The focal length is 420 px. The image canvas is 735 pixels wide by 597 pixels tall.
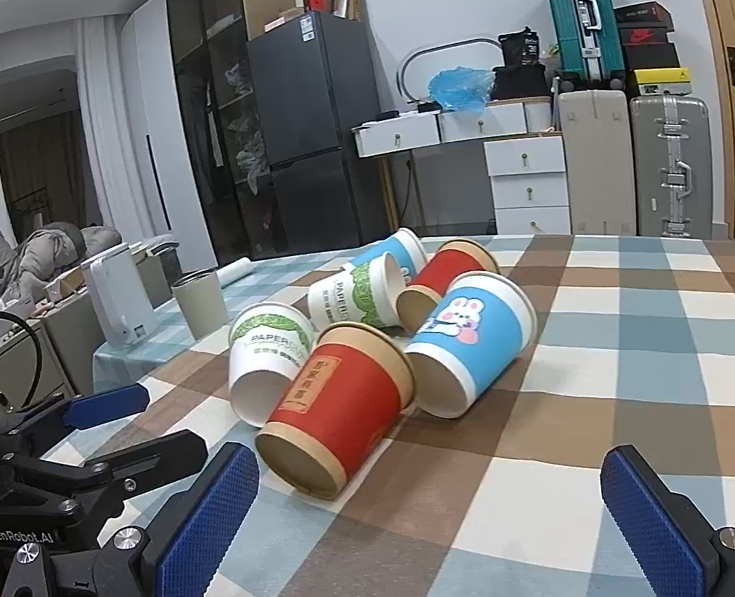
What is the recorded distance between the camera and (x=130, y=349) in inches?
36.02

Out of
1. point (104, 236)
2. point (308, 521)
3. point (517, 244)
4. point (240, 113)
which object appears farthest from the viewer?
point (240, 113)

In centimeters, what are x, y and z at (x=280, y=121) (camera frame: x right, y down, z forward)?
(-56.0, -109.2, 238.1)

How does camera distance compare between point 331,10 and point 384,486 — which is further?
point 331,10

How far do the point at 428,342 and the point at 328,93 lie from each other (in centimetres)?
224.7

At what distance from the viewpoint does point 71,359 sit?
100.1 centimetres

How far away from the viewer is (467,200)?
2.48 meters

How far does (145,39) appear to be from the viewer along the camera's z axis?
2.96 metres

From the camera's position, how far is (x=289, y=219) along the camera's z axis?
8.731ft

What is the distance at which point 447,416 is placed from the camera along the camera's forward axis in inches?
10.05

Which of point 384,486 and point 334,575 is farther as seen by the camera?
point 384,486

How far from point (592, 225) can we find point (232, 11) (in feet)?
9.27

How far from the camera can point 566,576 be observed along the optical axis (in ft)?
0.43

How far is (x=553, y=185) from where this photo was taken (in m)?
1.74

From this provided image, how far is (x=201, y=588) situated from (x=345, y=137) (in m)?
2.42

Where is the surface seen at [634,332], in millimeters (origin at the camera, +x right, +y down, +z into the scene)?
(218, 25, 291)

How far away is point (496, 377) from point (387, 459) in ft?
0.31

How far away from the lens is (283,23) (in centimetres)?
208.7

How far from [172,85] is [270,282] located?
306.0 cm

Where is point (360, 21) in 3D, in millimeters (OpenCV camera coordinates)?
(-116, -1823, 2306)

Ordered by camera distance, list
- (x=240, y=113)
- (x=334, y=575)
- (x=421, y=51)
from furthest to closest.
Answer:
(x=240, y=113) > (x=421, y=51) > (x=334, y=575)

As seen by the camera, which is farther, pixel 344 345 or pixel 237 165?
pixel 237 165

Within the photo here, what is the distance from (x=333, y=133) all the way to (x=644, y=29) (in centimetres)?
174.5
